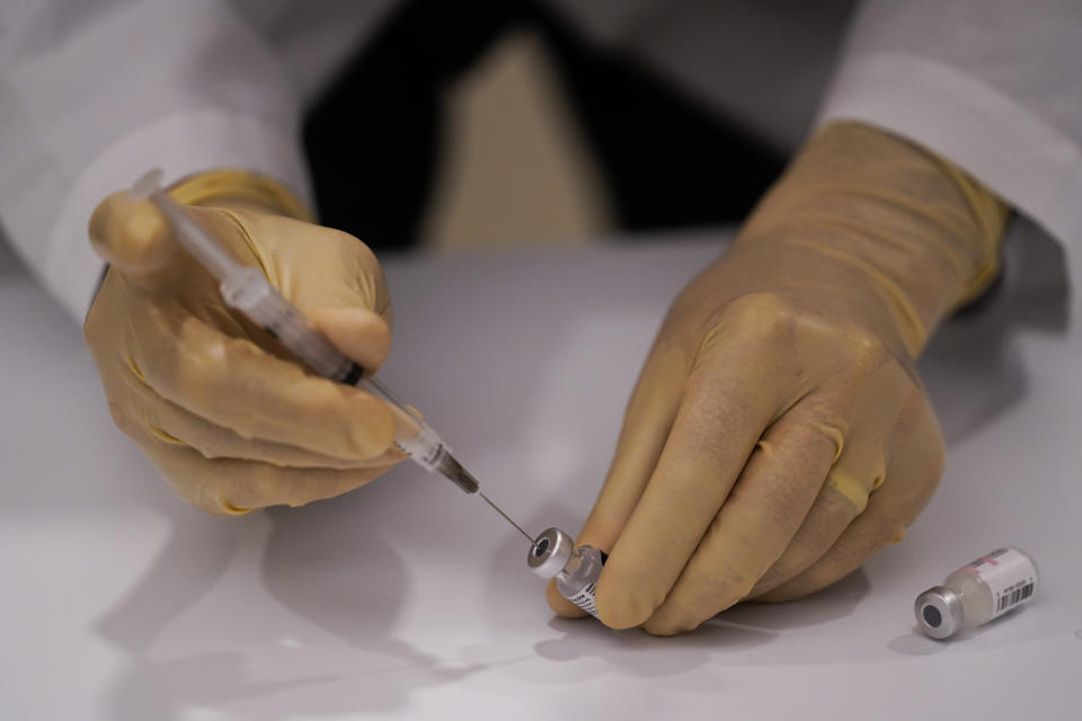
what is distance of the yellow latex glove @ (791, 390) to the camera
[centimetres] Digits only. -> 41.6
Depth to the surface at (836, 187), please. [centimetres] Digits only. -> 49.6
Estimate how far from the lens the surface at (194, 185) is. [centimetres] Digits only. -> 47.5
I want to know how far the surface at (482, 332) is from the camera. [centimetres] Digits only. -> 56.2
